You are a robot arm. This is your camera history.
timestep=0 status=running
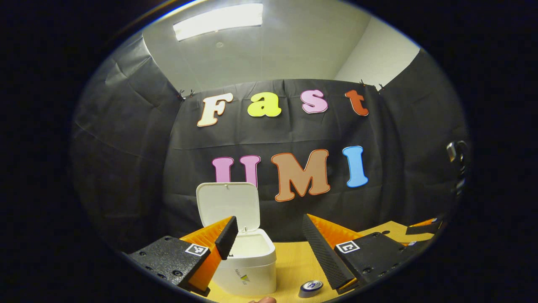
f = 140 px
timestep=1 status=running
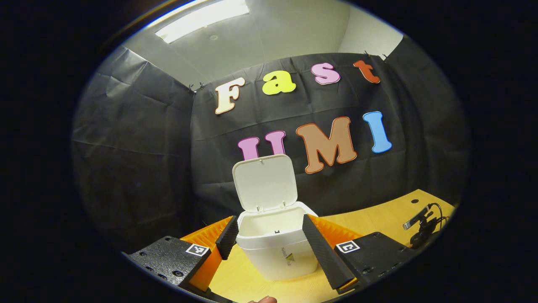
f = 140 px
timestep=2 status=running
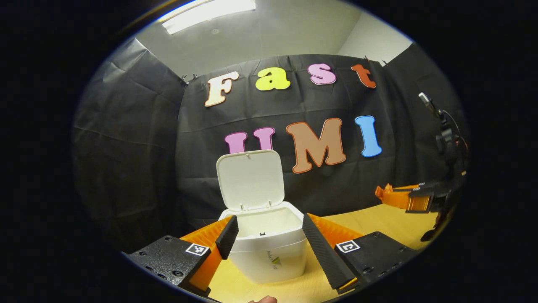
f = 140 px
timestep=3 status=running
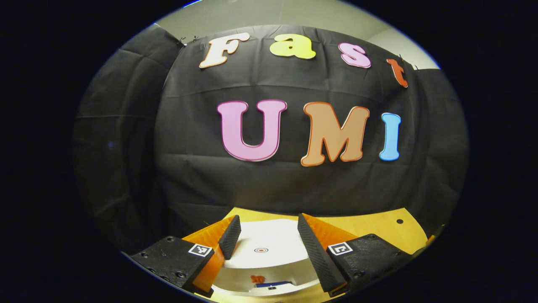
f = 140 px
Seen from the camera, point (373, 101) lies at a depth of forty-three centimetres.
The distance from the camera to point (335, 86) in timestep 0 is eighty centimetres.
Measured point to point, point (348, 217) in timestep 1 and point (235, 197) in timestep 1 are seventy-three centimetres apart.
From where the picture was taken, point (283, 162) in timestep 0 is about seventy-two centimetres away.
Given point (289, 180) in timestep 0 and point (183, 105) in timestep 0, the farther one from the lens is point (183, 105) in timestep 0.
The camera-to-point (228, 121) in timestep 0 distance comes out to eighty-four centimetres.
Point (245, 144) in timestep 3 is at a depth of fifty-eight centimetres.
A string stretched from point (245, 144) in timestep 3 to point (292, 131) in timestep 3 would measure twenty-one centimetres.
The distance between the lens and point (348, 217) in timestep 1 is fifty-three centimetres.
